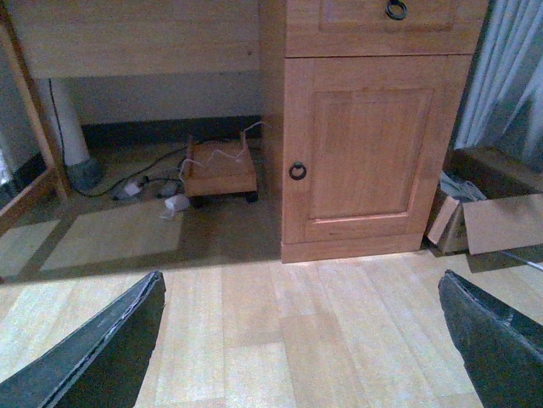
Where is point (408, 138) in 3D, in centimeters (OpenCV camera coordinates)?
(32.6, -16.7, 80.2)

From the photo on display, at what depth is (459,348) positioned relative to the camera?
0.091 metres

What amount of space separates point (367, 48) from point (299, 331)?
2.020 feet

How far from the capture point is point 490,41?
3.644 ft

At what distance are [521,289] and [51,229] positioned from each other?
1.404 metres

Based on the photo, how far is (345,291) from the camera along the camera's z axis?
852 millimetres

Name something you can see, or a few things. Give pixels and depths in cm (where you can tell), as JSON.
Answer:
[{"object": "cardboard box", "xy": [484, 217]}, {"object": "cupboard door", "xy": [365, 153], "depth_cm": 80.8}]

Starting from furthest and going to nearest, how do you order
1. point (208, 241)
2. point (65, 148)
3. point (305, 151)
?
1. point (65, 148)
2. point (208, 241)
3. point (305, 151)

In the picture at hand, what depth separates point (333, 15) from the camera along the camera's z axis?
0.648 metres

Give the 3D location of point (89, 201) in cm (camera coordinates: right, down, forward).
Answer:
(-69.8, -2.7, 128.8)

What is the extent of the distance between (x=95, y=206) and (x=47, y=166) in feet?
0.713

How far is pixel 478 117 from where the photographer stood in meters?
1.228

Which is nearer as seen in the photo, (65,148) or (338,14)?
(338,14)

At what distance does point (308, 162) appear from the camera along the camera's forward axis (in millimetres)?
800

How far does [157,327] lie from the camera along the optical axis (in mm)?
95

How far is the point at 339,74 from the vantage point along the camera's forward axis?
2.314ft

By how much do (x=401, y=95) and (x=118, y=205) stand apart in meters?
1.027

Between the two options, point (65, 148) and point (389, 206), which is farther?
point (65, 148)
